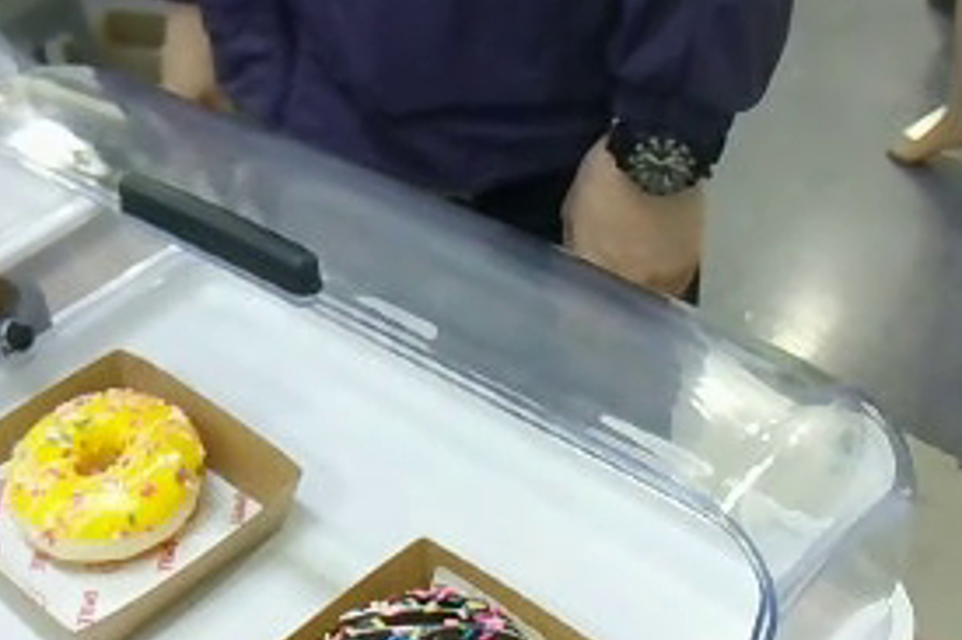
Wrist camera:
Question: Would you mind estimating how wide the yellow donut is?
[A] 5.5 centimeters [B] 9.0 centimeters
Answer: B

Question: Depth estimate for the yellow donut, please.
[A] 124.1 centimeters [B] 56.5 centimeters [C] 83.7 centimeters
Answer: B

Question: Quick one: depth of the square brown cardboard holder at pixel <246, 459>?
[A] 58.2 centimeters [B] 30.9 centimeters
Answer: A

